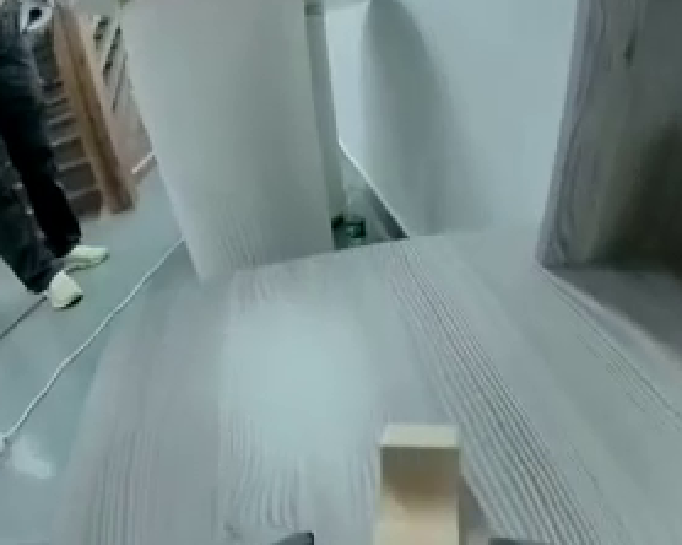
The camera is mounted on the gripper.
Looking at this photo, what's the depth of the point at <545, 283>? (in m) Answer: 0.227
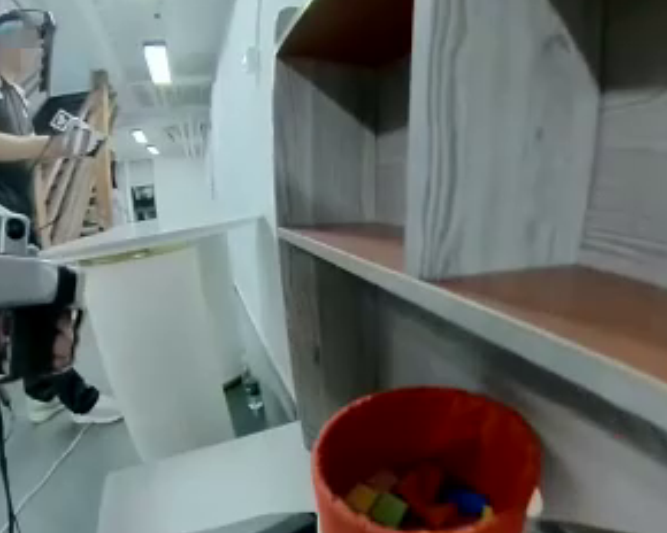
Looking at this photo, what's the depth of the point at <603, 95>? (in m) Answer: 0.169
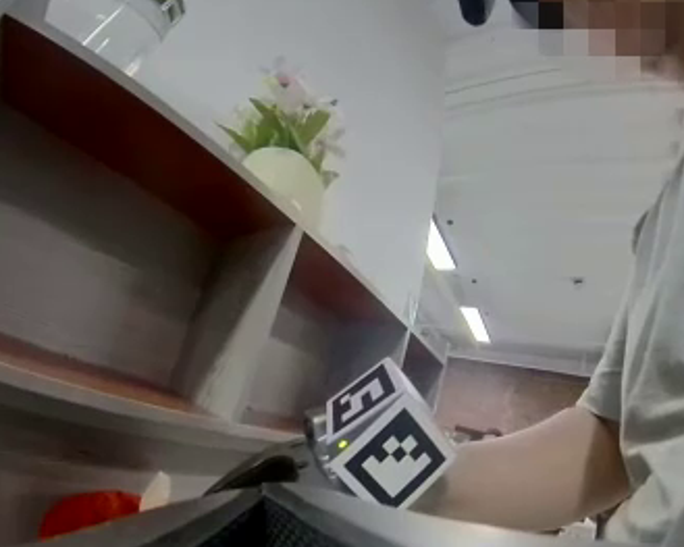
Looking at this photo, what's the depth of the point at <500, 198>? (in m) Answer: 2.409
